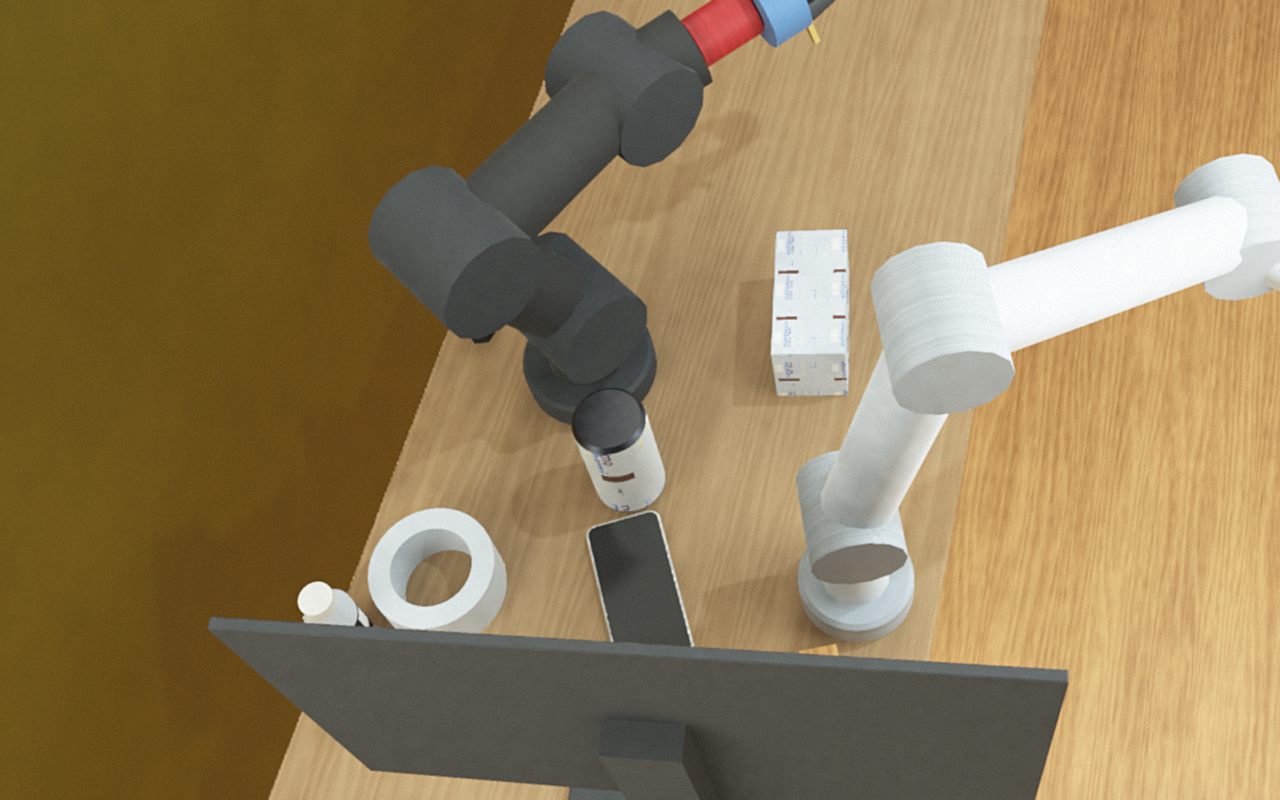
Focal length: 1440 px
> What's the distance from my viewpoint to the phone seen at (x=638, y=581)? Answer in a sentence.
The estimated depth of the phone seen at (x=638, y=581) from the camera is 4.2 feet.
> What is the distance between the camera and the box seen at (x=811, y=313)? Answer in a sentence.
Judging by eye, the box seen at (x=811, y=313) is 4.3 feet from the camera.
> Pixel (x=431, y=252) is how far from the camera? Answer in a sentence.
Looking through the camera, pixel (x=431, y=252) is about 3.6 feet away.
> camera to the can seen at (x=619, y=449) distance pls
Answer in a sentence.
The estimated depth of the can seen at (x=619, y=449) from the camera is 4.0 feet.
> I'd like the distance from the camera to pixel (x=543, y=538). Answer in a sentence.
The range from the camera to pixel (x=543, y=538) is 4.4 feet.
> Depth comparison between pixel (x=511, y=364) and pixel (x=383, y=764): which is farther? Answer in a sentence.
Between pixel (x=511, y=364) and pixel (x=383, y=764), the greater distance from the camera belongs to pixel (x=511, y=364).
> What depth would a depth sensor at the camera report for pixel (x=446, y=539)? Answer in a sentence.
In camera coordinates, pixel (x=446, y=539) has a depth of 4.3 feet.
